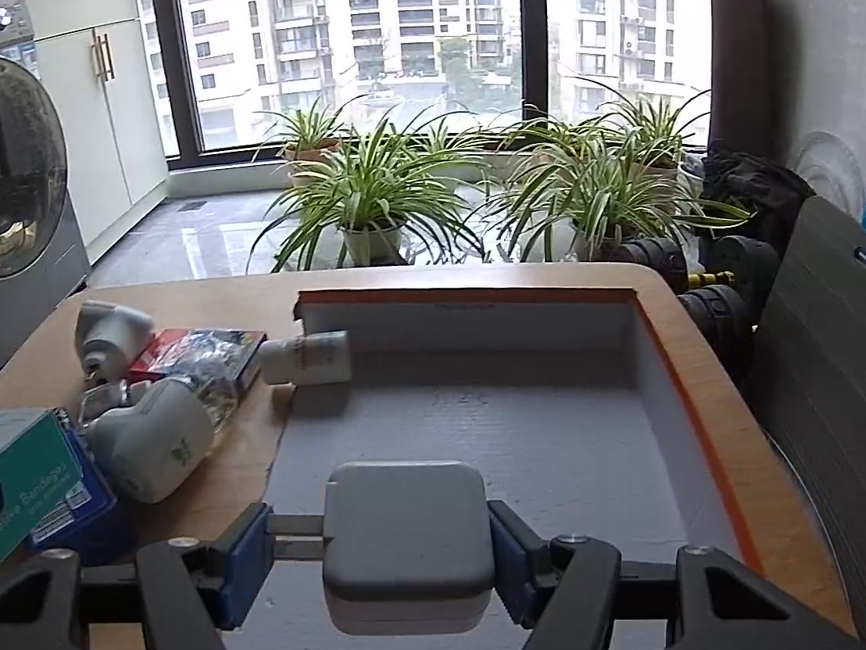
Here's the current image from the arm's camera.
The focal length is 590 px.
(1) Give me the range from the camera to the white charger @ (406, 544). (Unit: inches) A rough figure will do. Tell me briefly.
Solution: The white charger @ (406, 544) is at a depth of 4in.
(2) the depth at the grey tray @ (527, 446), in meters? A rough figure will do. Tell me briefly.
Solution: The distance from the camera to the grey tray @ (527, 446) is 0.31m.
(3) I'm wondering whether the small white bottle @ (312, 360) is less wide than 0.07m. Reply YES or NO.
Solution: YES.
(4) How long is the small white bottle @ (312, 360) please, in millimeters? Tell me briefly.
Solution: The object referred to as the small white bottle @ (312, 360) is roughly 58mm long.
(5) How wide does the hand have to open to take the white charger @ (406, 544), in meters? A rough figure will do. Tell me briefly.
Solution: The true width of the white charger @ (406, 544) is 0.03m.
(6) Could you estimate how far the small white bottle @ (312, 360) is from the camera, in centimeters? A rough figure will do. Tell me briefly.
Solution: The distance from the camera to the small white bottle @ (312, 360) is 35cm.
